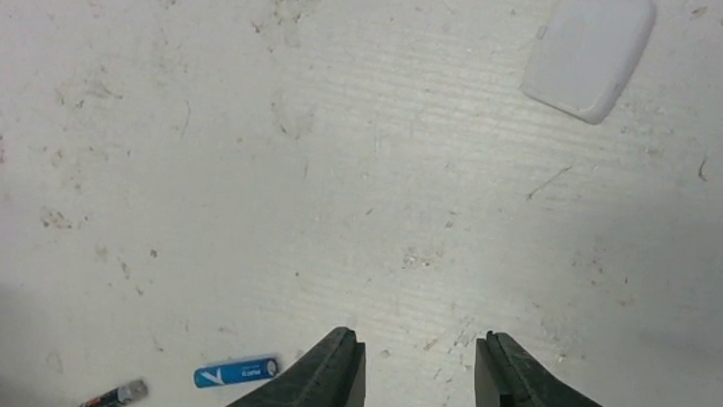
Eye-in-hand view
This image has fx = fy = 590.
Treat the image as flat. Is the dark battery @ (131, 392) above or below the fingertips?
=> In the image, the dark battery @ (131, 392) is below the fingertips.
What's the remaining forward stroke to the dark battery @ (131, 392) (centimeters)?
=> Around 6.2 cm to go.
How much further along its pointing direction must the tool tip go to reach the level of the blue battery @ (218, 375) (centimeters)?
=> 6.0 cm more.
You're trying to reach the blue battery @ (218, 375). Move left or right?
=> I'm going with left.
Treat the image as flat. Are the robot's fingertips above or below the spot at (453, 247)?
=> The robot's fingertips appear below the spot at (453, 247) in the image.
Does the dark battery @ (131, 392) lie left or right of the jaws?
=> From what I can see, left.
